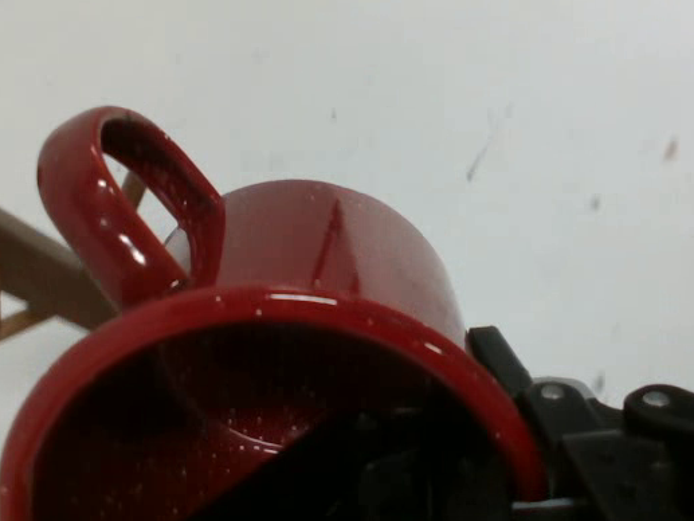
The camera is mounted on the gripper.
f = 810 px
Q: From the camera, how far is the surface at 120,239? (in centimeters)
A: 13.7 cm
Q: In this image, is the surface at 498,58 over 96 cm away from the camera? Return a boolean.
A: false
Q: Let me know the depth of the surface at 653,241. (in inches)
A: 16.3 in
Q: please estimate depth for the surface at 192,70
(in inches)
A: 22.1 in
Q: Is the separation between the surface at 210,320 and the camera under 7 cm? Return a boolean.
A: false
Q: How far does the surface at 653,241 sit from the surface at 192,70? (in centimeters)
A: 32.2 cm
